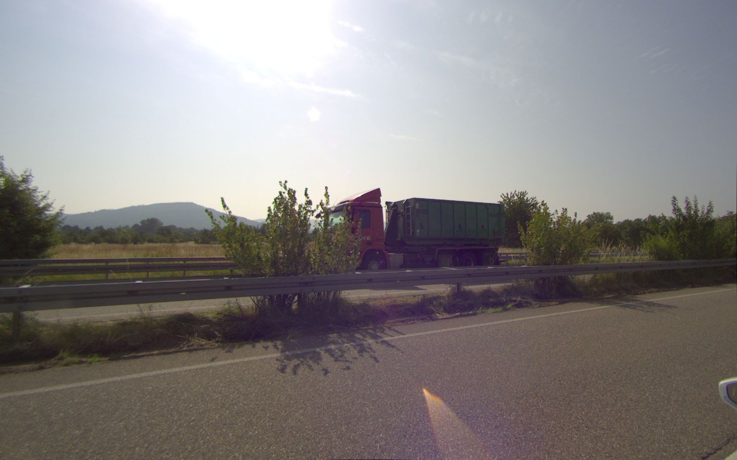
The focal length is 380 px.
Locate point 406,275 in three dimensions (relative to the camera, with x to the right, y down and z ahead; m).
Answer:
(0.74, 0.87, 7.98)

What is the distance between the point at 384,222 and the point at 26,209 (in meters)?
14.1

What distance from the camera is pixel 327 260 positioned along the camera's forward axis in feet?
23.7

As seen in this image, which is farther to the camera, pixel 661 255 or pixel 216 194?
pixel 661 255

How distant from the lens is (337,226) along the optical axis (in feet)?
24.0

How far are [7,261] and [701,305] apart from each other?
2225cm

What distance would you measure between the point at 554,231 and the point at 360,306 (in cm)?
627

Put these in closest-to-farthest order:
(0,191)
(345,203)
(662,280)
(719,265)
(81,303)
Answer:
(81,303), (345,203), (662,280), (0,191), (719,265)

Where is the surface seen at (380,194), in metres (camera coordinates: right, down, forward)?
(0.42, -1.61, 16.57)

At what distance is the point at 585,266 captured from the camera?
11332 millimetres

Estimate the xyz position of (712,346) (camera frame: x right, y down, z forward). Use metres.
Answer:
(4.71, 1.51, 5.22)

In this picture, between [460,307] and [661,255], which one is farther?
[661,255]

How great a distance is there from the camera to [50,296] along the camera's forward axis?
5083 millimetres

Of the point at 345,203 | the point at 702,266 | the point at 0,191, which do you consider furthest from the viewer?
the point at 702,266

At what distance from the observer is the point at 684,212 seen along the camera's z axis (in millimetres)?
15419

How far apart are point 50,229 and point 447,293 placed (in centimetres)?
1745

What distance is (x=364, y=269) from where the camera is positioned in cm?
832

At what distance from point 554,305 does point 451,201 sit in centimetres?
988

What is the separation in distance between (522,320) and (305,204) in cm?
436

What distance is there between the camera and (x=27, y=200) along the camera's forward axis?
15.1 m

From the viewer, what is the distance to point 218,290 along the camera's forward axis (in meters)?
6.07

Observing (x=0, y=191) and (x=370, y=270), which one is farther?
(x=0, y=191)

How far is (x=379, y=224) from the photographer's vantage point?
1520cm
